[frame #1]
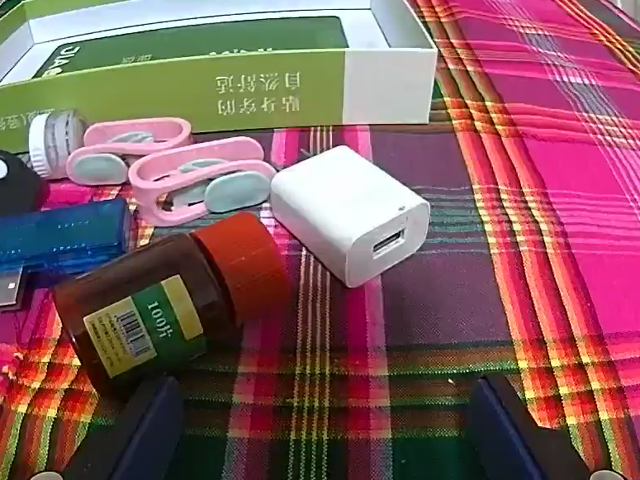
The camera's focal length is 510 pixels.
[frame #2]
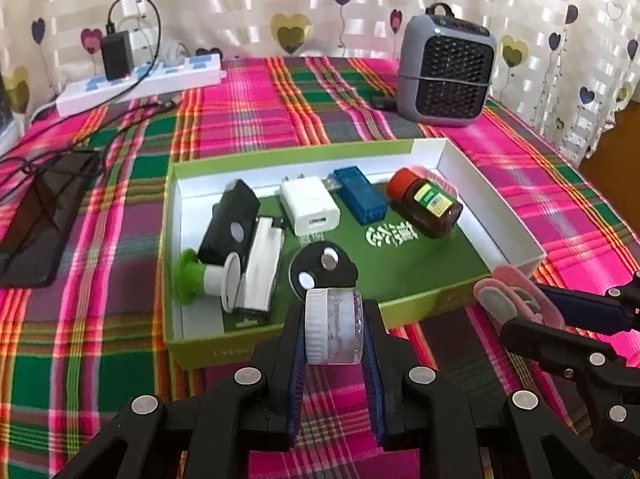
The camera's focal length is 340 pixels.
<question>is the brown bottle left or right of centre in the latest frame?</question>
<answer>Right</answer>
